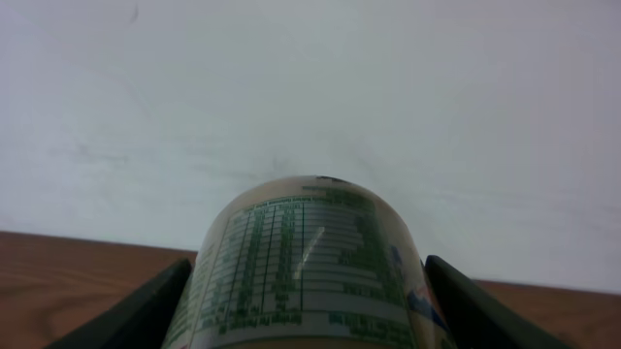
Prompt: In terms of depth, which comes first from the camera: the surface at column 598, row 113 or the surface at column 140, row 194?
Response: the surface at column 598, row 113

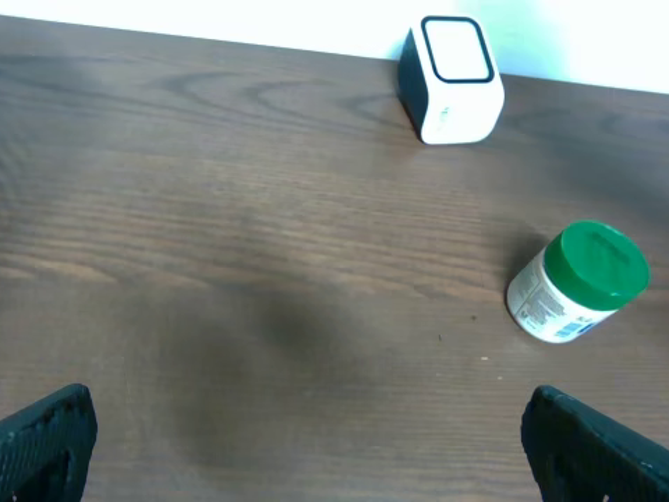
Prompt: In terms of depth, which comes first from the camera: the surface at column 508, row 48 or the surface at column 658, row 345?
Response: the surface at column 658, row 345

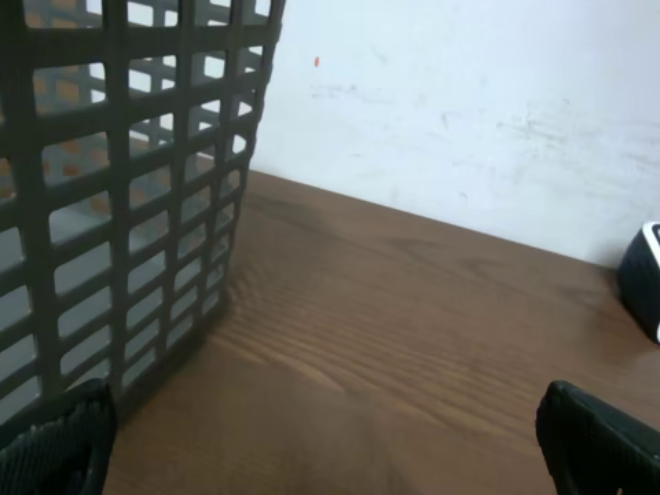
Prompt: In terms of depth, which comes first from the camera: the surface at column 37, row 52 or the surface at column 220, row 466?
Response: the surface at column 37, row 52

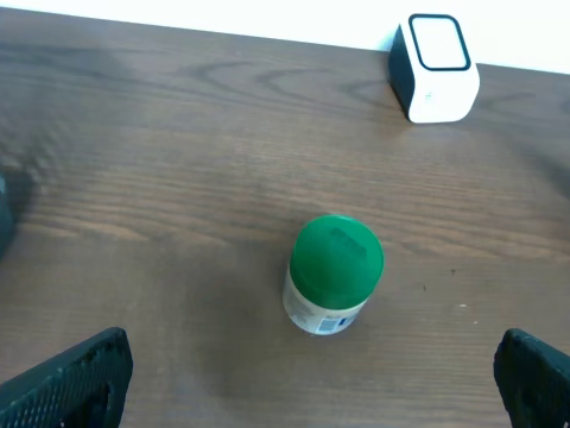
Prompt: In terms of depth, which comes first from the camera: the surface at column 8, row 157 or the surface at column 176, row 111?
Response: the surface at column 8, row 157

